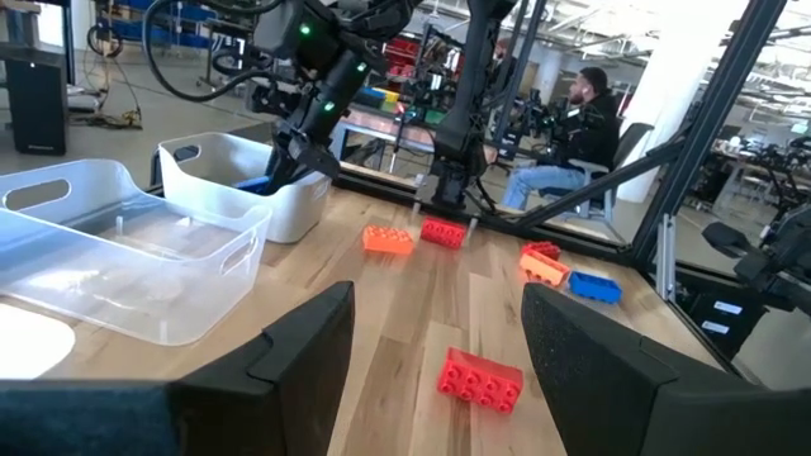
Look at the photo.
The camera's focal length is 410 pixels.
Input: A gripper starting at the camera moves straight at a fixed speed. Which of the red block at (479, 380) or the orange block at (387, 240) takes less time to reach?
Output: the red block
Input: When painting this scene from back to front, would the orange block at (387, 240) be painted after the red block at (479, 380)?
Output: no
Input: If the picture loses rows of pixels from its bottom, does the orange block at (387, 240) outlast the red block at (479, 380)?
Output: yes
